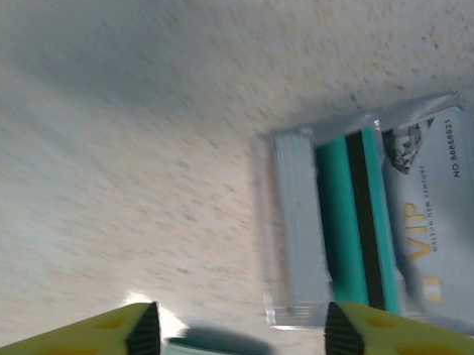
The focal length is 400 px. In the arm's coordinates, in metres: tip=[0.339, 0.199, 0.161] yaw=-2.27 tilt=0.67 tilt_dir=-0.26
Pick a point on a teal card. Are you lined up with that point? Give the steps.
Teal card: pixel (341, 222)
Going straight down, the gripper lands at: (309, 276)
Gap right in the image: about 0.015 m
Gap up in the image: about 0.026 m
Image right, in the arm's axes = (cos(yaw), sin(yaw)) = (cos(-2.27), sin(-2.27)) = (-0.644, -0.765)
Image up, in the arm's axes = (-sin(yaw), cos(yaw)) = (0.765, -0.644)
Move = gap right * image right + gap up * image up = 0.015 * (-0.644, -0.765) + 0.026 * (0.765, -0.644) = (0.010, -0.028) m
New position = tip + move = (0.339, 0.199) + (0.010, -0.028) = (0.349, 0.171) m
Distance to move = sqrt(0.010^2 + (-0.028)^2) = 0.030 m
Lined up (within 0.02 m)? 0.030 >= 0.02, so no
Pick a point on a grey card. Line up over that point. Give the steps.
Grey card: pixel (437, 222)
Going straight down, the gripper lands at: (309, 276)
Gap right in the image: about 0.057 m
Gap up in the image: about 0.024 m
Image right, in the arm's axes = (cos(yaw), sin(yaw)) = (cos(-2.27), sin(-2.27)) = (-0.644, -0.765)
Image up, in the arm's axes = (-sin(yaw), cos(yaw)) = (0.765, -0.644)
Move = gap right * image right + gap up * image up = 0.057 * (-0.644, -0.765) + 0.024 * (0.765, -0.644) = (-0.018, -0.059) m
New position = tip + move = (0.339, 0.199) + (-0.018, -0.059) = (0.321, 0.140) m
Distance to move = sqrt((-0.018)^2 + (-0.059)^2) = 0.062 m
Lined up already (within 0.02 m)? 0.062 >= 0.02, so no
